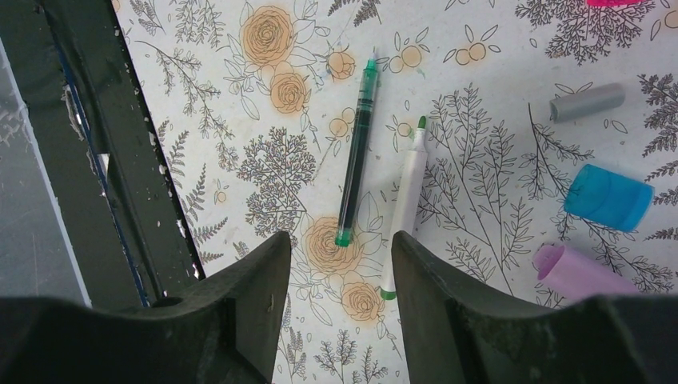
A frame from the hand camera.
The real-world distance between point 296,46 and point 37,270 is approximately 318mm.
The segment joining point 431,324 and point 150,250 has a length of 263mm.
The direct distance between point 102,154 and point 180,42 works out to 115mm.
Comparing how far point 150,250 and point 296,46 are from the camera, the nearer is point 296,46.
